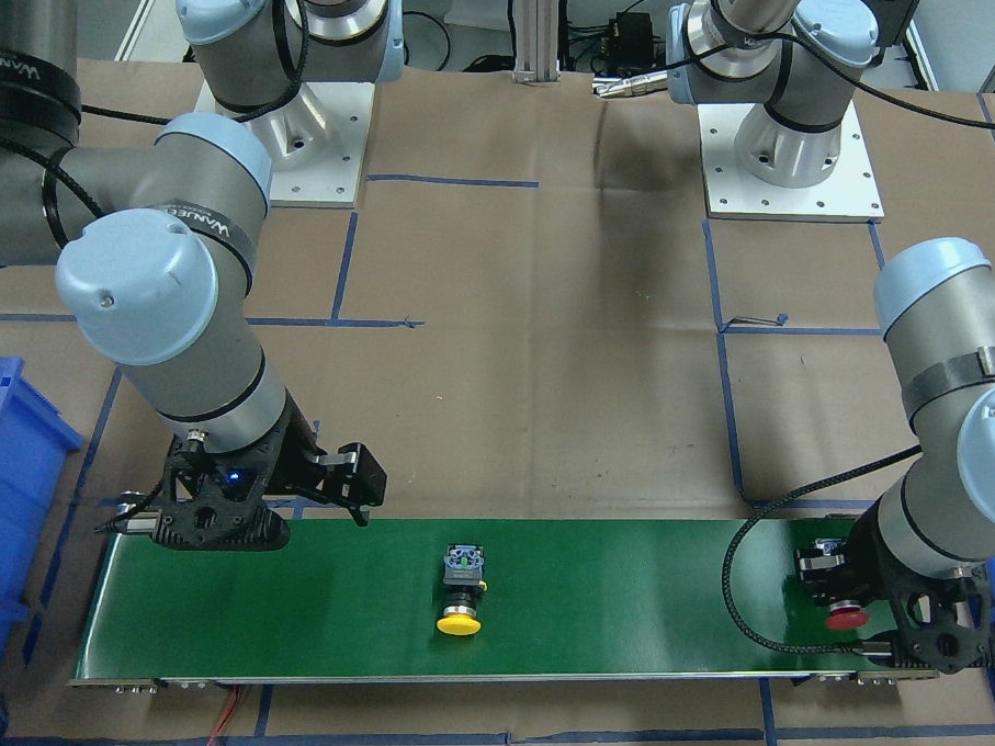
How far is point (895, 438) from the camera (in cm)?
91.9
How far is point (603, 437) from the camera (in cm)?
89.8
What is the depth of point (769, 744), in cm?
74.4
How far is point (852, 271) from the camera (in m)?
1.043
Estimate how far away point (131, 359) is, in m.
0.422
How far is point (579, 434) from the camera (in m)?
0.900
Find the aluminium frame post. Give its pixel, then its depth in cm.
(536, 12), 108.8 cm
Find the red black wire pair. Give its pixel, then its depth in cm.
(235, 692), 73.4 cm
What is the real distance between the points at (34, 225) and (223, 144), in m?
0.122
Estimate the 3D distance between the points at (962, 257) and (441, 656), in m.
0.542
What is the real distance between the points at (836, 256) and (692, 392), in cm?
30.8
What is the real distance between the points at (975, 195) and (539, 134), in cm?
65.4
